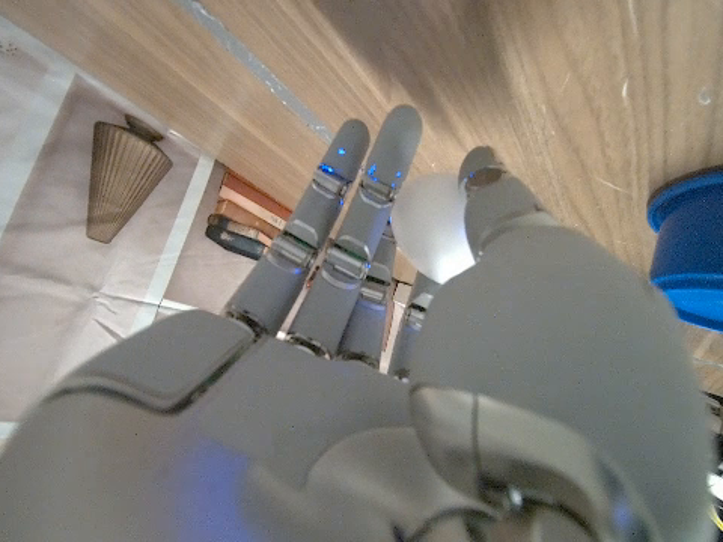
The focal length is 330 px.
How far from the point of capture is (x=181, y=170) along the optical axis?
40.9 cm

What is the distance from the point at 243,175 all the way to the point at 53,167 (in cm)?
18.6

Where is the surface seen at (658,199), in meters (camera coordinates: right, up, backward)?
(0.148, 0.033, -0.167)

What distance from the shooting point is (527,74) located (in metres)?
0.14

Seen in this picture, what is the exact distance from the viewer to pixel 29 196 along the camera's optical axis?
0.32m

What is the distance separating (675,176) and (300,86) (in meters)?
0.21

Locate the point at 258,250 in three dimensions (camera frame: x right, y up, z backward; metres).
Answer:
(-0.152, 0.027, -0.490)

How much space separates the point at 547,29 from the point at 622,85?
0.04 meters

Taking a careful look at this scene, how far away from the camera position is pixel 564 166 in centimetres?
18.2

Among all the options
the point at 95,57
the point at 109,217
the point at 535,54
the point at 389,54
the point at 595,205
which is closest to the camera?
the point at 535,54

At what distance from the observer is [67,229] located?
0.34m

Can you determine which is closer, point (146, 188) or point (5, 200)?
point (5, 200)

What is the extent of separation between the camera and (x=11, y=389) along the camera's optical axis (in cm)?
33.5

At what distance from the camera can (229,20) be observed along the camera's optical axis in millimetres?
185

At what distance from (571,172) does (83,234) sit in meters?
0.44

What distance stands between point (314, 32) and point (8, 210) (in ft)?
1.13

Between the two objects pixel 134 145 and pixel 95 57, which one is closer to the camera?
pixel 95 57

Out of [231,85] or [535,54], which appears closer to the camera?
[535,54]

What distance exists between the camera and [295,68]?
0.654 feet

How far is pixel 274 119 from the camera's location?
269mm

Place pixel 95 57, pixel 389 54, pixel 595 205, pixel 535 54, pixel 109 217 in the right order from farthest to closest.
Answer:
pixel 109 217 > pixel 95 57 > pixel 595 205 > pixel 389 54 > pixel 535 54

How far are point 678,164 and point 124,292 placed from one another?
1.590 feet

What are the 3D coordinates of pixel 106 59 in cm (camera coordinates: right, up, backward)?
(-21.4, 16.3, -28.3)
